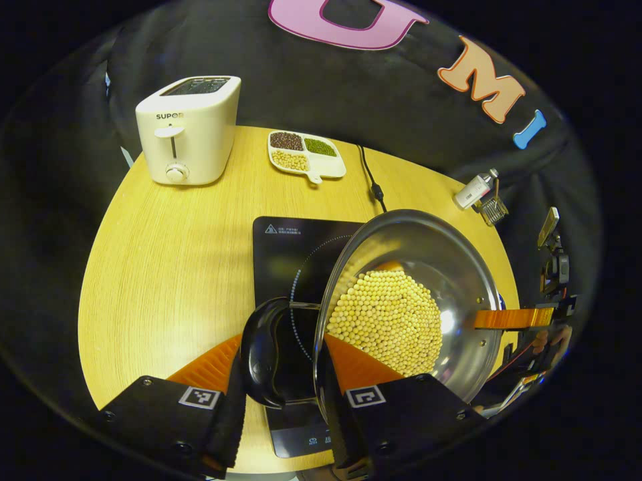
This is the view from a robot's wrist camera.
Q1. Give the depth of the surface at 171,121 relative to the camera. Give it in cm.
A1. 17.0 cm

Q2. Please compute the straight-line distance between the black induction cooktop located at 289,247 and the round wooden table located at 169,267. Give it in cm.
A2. 14.7 cm

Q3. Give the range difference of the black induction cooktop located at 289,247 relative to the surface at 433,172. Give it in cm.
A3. -39.6 cm

